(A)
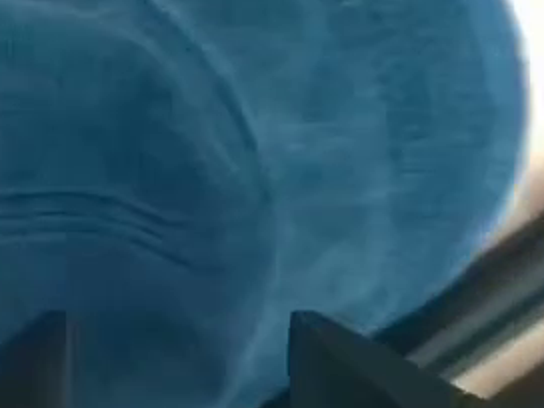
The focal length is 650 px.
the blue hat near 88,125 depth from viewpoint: 130 millimetres.
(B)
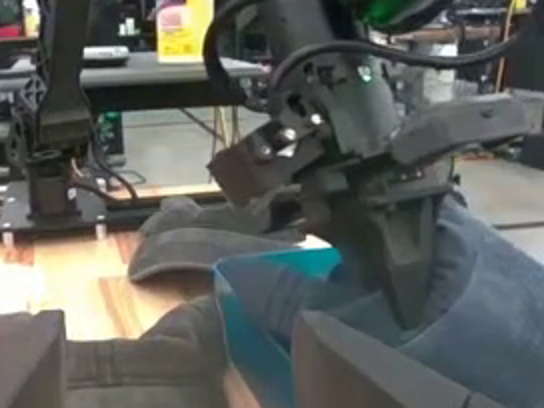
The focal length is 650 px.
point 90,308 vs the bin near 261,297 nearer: The bin near 261,297.
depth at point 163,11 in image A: 139 millimetres.
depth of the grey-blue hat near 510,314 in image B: 369 millimetres.
